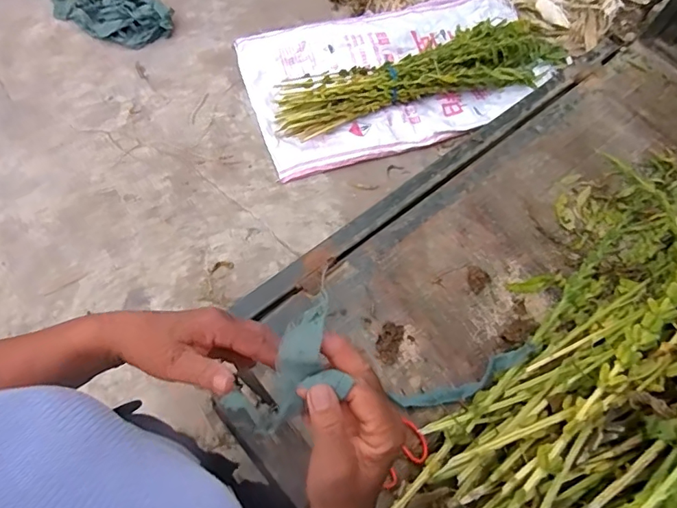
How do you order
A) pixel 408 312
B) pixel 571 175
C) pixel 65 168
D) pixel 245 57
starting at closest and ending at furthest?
pixel 408 312 → pixel 571 175 → pixel 65 168 → pixel 245 57

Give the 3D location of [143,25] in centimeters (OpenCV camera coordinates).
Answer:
(-69.8, -81.6, 173.7)

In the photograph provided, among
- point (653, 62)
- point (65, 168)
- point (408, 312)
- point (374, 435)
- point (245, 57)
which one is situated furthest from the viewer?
point (245, 57)

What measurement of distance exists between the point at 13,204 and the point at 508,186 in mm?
1435

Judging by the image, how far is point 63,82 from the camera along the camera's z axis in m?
1.630

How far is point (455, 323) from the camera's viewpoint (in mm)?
907

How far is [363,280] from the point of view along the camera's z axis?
91.3 cm

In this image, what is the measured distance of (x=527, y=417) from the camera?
0.744m

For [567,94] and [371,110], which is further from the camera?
[371,110]

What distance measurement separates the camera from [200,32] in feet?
5.810

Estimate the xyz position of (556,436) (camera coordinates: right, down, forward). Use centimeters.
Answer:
(31.0, 25.9, 71.6)

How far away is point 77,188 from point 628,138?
1.514 m

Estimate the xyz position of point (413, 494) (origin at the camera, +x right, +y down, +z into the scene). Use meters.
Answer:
(0.110, 0.355, 0.743)

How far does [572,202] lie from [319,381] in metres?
0.875

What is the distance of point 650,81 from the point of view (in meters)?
1.185

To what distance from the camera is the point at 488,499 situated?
28.65 inches

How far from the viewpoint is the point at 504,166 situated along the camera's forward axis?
104.8cm

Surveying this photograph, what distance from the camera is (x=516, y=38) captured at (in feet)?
5.837

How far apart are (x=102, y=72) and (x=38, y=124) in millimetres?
272

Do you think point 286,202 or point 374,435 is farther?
point 286,202

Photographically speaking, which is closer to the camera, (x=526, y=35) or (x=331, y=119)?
(x=331, y=119)

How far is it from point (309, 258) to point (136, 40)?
130.5 centimetres

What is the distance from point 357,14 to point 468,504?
1721mm
